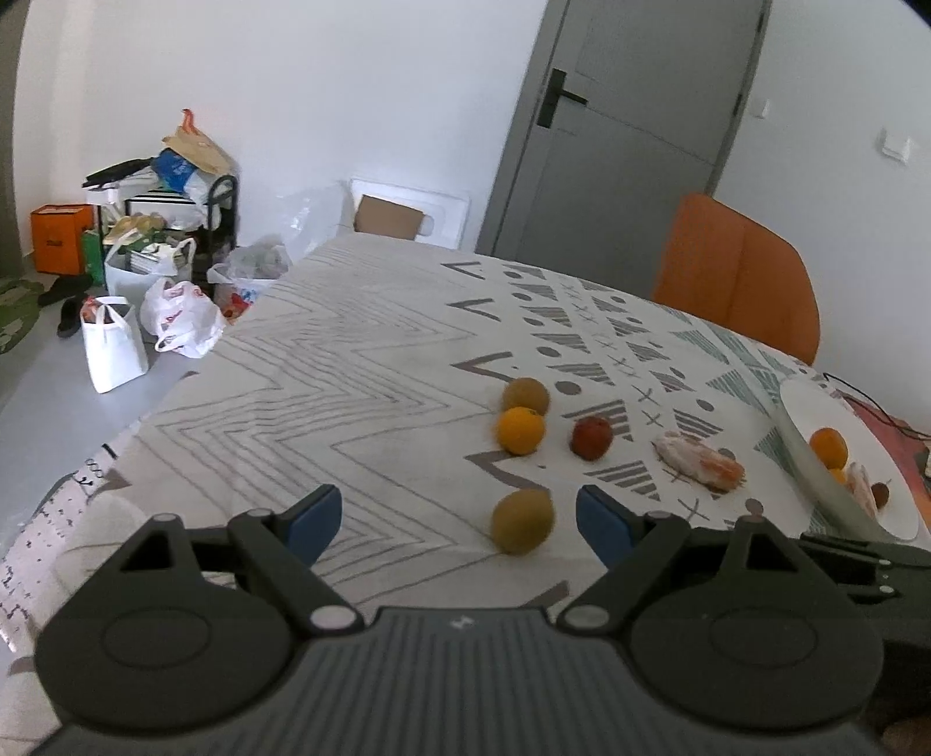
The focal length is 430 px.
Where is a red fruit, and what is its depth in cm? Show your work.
Position in the image: (593, 437)
Opposite edges: (585, 461), (597, 416)
Span in the image = sqrt((597 - 585)^2 + (461 - 416)^2) = 47 px
Physical span ≈ 2.6 cm
Distance = focal length * physical span / span in the image = 430 * 2.6 / 47 = 23.8 cm
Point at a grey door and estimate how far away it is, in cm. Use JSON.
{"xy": [628, 132], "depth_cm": 136.1}
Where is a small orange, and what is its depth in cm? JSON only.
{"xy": [519, 428], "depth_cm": 22.0}
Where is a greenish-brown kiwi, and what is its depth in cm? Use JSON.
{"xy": [522, 518], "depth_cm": 17.1}
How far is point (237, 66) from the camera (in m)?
1.153
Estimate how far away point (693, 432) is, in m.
0.286
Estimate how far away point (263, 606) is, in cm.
5.8
